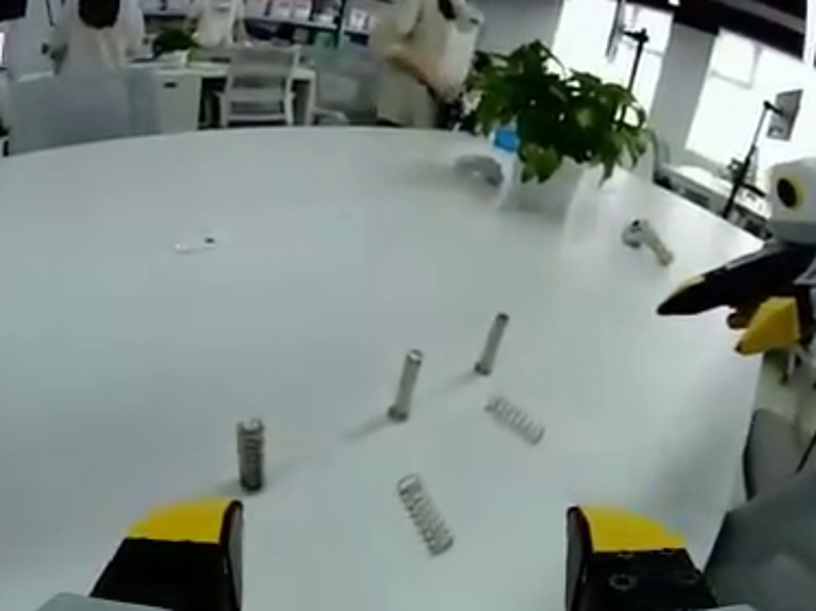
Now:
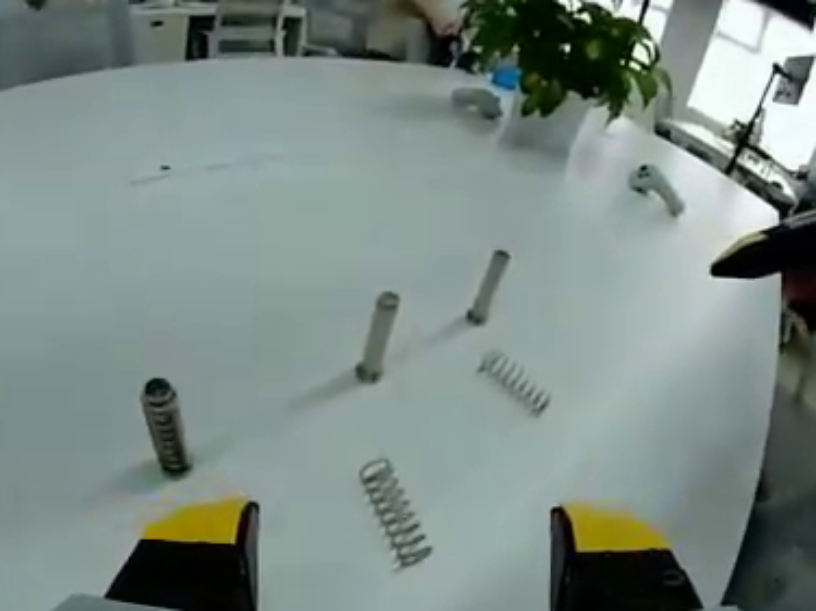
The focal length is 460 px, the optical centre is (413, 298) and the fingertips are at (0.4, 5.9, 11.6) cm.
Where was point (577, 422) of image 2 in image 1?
[572, 450]
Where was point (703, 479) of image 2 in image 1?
[680, 490]
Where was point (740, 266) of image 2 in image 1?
[685, 304]
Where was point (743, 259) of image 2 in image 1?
[686, 299]
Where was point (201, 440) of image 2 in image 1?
[272, 464]
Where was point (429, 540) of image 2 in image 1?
[453, 533]
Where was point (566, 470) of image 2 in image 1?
[562, 486]
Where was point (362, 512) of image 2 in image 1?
[399, 519]
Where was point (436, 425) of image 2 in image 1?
[453, 452]
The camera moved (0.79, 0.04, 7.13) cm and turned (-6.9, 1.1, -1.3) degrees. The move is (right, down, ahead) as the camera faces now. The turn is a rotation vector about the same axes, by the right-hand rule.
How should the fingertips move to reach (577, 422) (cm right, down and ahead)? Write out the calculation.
In image 1: (572, 450)
Lens distortion: too large to triangulate
Depth ≈ 27.7 cm
Right of the camera ≈ 10.6 cm
Down from the camera ≈ 8.1 cm
Offset = (right, down, depth) − fingertips = (10.6, 8.1, 27.7) − (0.4, 5.9, 11.6) = (10.2, 2.2, 16.1) cm
Is that point where the fingertips would close? no
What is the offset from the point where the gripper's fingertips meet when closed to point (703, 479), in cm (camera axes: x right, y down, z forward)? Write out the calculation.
In image 1: (680, 490)
Lens distortion: too large to triangulate
Depth ≈ 25.6 cm
Right of the camera ≈ 20.3 cm
Down from the camera ≈ 12.6 cm
Offset = (right, down, depth) − fingertips = (20.3, 12.6, 25.6) − (0.4, 5.9, 11.6) = (19.9, 6.7, 14.0) cm
Is that point where the fingertips would close? no
